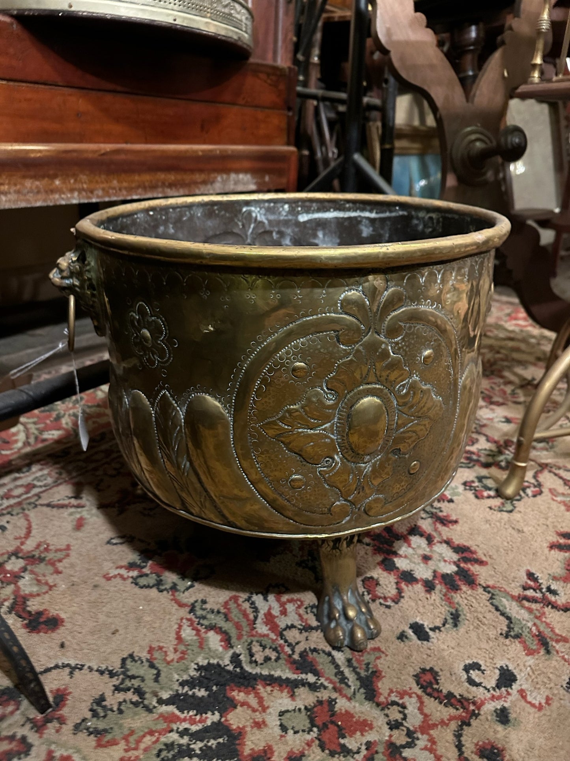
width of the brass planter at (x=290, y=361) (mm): 376
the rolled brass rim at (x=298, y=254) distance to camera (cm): 58.3
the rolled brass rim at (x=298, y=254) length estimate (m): 0.337
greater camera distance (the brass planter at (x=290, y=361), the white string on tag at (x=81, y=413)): white string on tag
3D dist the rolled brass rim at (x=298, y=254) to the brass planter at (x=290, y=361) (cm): 9.0
